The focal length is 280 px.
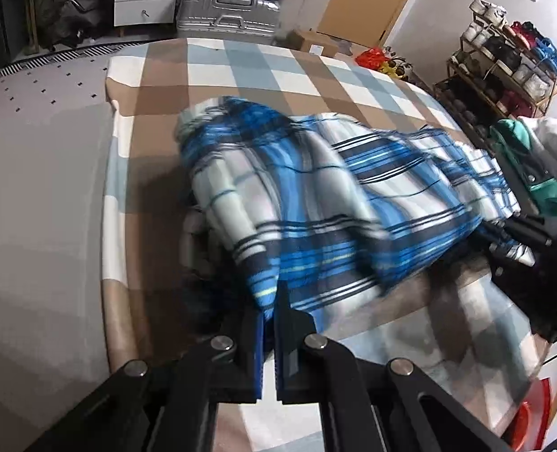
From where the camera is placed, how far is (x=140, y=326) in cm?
15.5

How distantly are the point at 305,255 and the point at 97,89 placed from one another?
1.093 metres

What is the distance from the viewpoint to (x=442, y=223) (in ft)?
0.556

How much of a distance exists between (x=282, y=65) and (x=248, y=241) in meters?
0.381

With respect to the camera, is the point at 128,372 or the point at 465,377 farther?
the point at 465,377

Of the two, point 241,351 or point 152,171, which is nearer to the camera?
point 241,351

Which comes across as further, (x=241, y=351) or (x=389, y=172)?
(x=389, y=172)

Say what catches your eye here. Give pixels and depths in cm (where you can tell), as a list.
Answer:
- shoe rack [508, 64]
- silver suitcase [229, 13]: 92.7 cm
- bare grey mattress [21, 193]

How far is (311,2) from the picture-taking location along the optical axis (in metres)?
1.104

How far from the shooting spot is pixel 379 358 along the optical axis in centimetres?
19.6

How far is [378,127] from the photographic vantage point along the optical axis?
1.239 ft

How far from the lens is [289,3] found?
3.568 ft

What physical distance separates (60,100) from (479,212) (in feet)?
4.016

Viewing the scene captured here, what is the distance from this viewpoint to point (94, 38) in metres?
0.969

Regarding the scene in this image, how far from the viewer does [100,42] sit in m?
0.960

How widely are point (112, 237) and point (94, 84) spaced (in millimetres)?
1037

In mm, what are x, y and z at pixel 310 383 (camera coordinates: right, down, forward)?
(9, 44, 68)

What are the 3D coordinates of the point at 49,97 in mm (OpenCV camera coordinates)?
(-880, -498, 704)
